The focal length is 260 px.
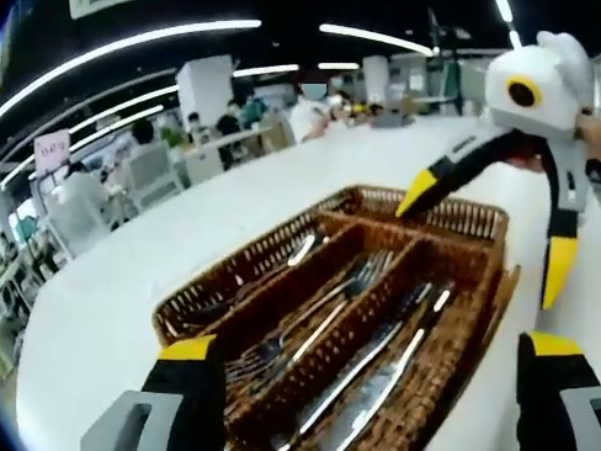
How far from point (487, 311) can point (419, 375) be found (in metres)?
0.09

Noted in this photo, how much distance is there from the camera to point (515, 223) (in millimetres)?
290

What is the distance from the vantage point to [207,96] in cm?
353.3

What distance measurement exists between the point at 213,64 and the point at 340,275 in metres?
4.36

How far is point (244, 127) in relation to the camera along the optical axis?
11.173 ft

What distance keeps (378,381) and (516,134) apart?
0.755 feet

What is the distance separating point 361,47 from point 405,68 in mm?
1019

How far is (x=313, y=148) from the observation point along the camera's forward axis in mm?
1084

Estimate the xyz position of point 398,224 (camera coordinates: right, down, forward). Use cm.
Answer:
(14.1, -0.1, 35.8)

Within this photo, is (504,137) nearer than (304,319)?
Yes

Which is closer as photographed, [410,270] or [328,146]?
[410,270]

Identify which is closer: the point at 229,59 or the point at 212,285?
the point at 212,285

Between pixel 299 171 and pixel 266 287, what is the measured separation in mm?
570

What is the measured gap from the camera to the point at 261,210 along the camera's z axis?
1.814ft

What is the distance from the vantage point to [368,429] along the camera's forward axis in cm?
13.2

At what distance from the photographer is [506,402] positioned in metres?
0.11

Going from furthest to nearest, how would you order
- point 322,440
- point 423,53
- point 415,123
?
point 423,53, point 415,123, point 322,440

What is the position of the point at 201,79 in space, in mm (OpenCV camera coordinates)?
(-1671, -2218, 3418)

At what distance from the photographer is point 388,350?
7.38 inches

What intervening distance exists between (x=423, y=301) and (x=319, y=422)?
14.8 centimetres

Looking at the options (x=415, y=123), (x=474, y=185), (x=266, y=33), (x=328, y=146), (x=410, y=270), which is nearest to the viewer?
(x=410, y=270)

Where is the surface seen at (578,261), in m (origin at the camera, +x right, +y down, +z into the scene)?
(0.336, 0.046, 0.180)

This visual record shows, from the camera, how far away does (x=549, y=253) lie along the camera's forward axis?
106mm
